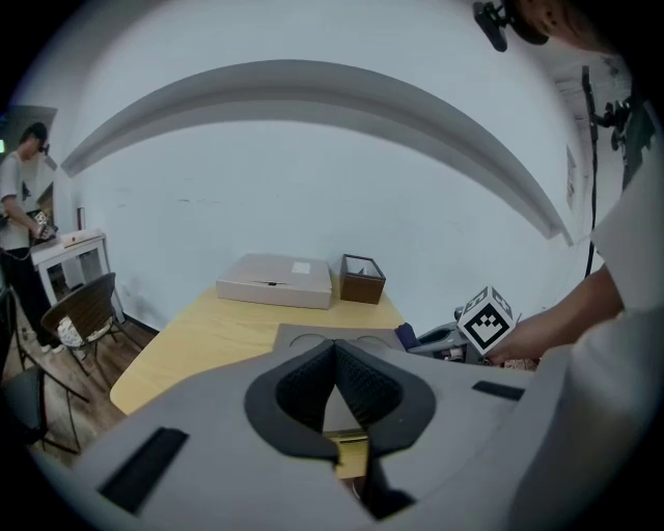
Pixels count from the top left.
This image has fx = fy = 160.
**In terms of distance from the camera, by what margin does pixel (418, 173) exceed pixel (279, 374)?
[A] 98 cm [B] 47 cm [C] 22 cm [D] 11 cm**
[B] 47 cm

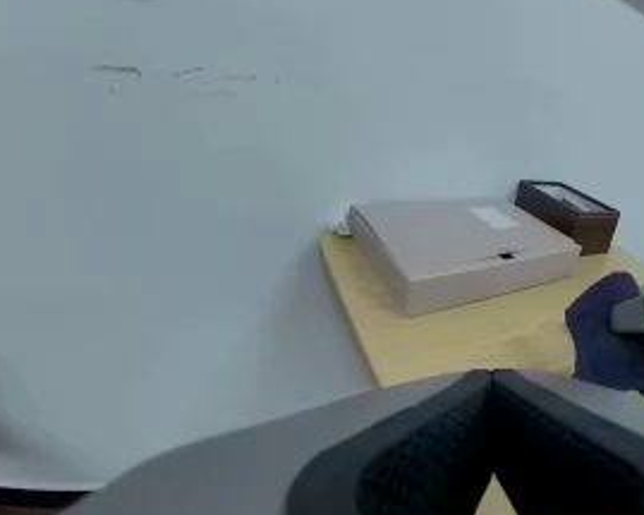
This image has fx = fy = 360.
**In terms of distance from the camera, by what margin does pixel (484, 68) exceed pixel (582, 358)?
[A] 45 cm [B] 29 cm [C] 110 cm [D] 71 cm**
[B] 29 cm

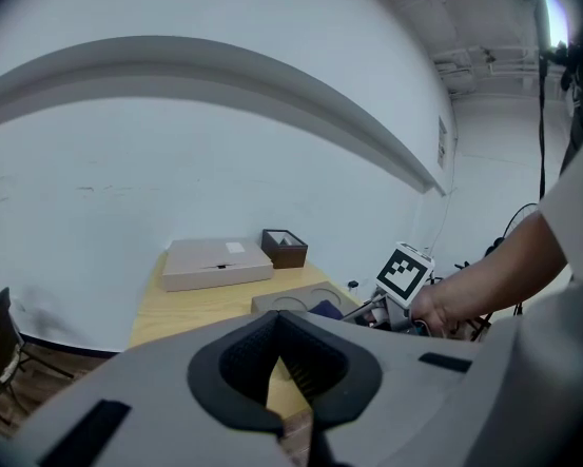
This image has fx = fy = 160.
**In terms of distance from the camera, by what margin does pixel (341, 201) exceed pixel (160, 163)?
[A] 47 cm [B] 134 cm [C] 79 cm**
[A] 47 cm

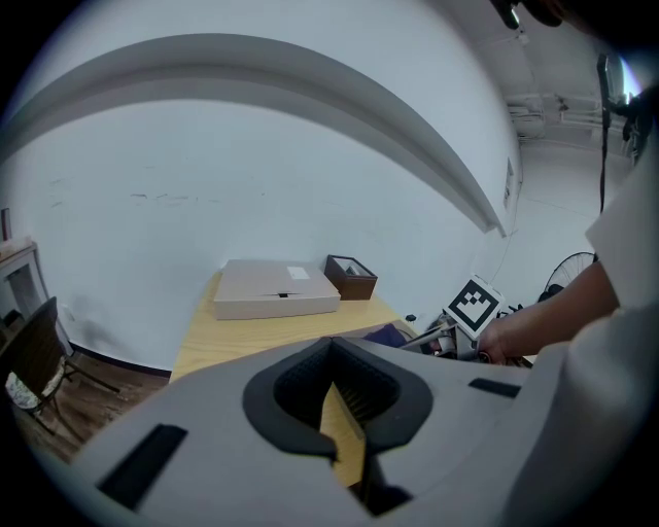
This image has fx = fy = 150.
**In terms of distance from the camera, by what margin does pixel (391, 194) exceed pixel (217, 231)?
[A] 21 cm [B] 40 cm**
[A] 21 cm

